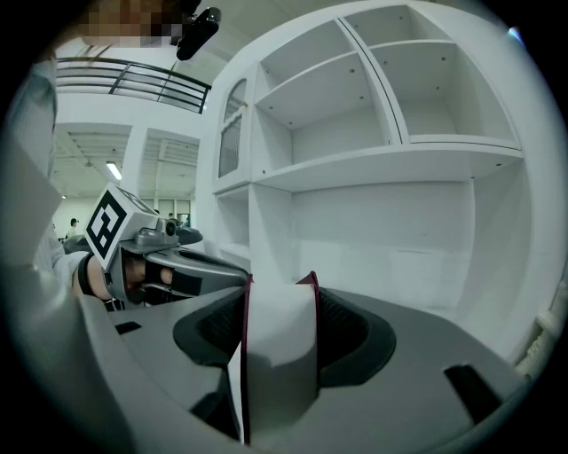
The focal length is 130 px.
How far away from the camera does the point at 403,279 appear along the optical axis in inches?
13.44

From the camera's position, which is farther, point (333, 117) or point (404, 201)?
point (333, 117)

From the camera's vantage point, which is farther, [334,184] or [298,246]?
[298,246]

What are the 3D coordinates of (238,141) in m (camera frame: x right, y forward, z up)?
(-0.178, 0.452, 0.317)

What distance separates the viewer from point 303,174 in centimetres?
34.2

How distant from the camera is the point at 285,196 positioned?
0.561m

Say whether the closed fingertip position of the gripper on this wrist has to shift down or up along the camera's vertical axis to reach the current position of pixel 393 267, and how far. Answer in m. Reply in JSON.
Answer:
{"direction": "down", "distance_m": 0.090}

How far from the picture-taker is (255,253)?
17.56 inches

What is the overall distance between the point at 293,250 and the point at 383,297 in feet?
1.369

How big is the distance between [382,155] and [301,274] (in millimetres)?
543

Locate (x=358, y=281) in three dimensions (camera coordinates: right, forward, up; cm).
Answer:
(27.2, 43.7, -21.1)

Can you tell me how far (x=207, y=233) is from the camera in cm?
131.0

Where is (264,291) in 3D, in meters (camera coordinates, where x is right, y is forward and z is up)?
(-0.013, 0.081, -0.043)

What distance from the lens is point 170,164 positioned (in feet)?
7.693

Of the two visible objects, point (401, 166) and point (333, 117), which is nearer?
point (401, 166)

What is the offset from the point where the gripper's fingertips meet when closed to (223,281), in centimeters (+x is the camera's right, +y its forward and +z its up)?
(-5.4, 1.4, -0.4)

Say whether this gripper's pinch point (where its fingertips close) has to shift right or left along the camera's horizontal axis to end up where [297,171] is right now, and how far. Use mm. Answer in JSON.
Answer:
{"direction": "right", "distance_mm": 39}

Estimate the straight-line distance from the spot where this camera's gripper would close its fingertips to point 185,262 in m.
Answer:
0.092

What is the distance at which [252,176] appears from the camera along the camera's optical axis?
0.423 meters

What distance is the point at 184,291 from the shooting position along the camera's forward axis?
3.97 inches

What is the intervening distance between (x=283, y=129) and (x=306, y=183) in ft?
1.073

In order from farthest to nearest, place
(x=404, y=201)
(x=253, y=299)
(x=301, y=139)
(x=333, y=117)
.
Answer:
(x=301, y=139) > (x=333, y=117) > (x=404, y=201) > (x=253, y=299)

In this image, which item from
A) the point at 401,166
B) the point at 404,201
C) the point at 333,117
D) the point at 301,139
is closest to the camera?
the point at 401,166

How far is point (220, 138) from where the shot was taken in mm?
550

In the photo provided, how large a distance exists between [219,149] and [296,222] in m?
0.505

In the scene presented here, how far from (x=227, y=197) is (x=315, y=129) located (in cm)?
49.7

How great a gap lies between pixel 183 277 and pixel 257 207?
361 millimetres
